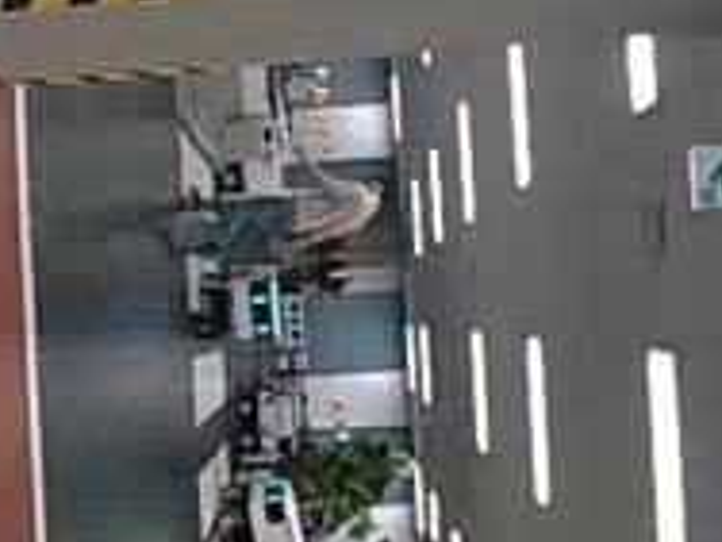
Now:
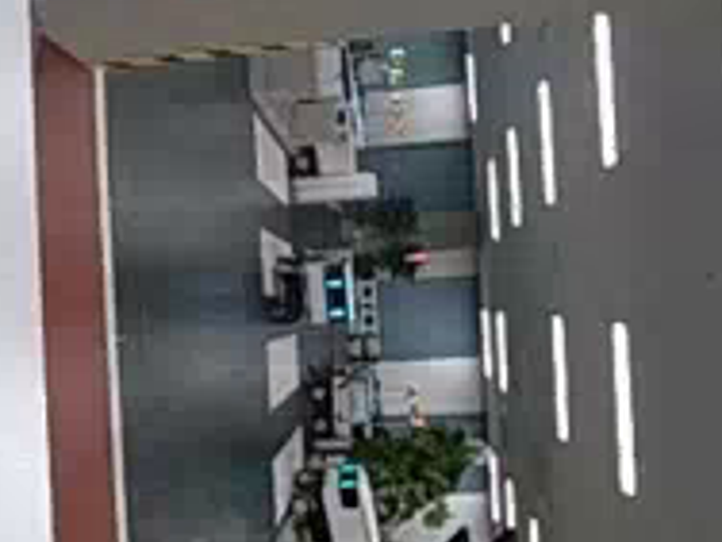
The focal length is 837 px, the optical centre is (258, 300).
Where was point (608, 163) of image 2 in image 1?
[522, 184]
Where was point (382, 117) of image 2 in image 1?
[308, 134]
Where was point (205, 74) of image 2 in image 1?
[128, 92]
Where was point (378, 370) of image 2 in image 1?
[305, 385]
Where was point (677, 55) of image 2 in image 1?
[584, 83]
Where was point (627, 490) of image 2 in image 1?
[542, 499]
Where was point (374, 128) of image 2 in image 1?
[300, 145]
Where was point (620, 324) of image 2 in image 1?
[534, 339]
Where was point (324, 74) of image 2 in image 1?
[250, 92]
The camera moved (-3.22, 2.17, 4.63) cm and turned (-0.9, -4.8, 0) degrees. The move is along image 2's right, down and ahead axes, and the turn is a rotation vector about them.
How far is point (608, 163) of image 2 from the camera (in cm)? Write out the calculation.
In image 1: (522, 184)
Lens distortion: small
Corrected for the turn = (522, 184) rotated by (0.9, 4.8, 0) degrees = (602, 167)
Shift in x = 602 − 608 = -6 px, too small to triangulate
Depth by eye ≈ 611.4 cm
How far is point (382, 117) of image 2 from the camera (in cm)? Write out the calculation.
In image 1: (308, 134)
Lens distortion: small
Corrected for the turn = (308, 134) rotated by (0.9, 4.8, 0) degrees = (379, 119)
Shift in x = 379 − 382 = -3 px, too small to triangulate
Depth by eye ≈ 889.8 cm
